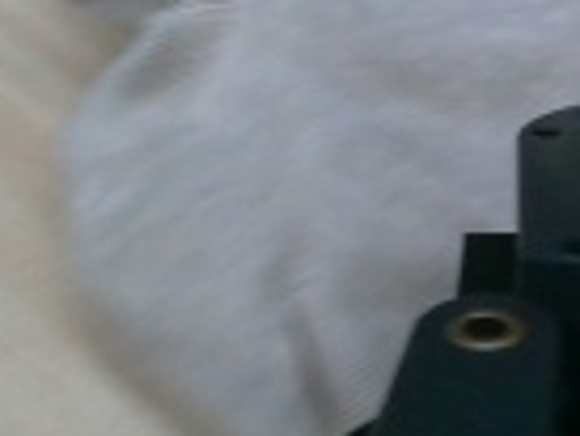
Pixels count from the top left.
Operator: 5 cm — is the crumpled sock at pixel (315, 133) closer than that to the camera?
Robot: No.
Operator: From the camera's viewpoint, is the spot at pixel (57, 395) closer in than the spot at pixel (167, 234)?
Robot: No.
Operator: What's the range from the camera to the spot at pixel (463, 192)?
Robot: Roughly 11.1 cm.
Operator: What's the z-distance of the spot at pixel (2, 91) from the camera?
Robot: Roughly 16.2 cm.
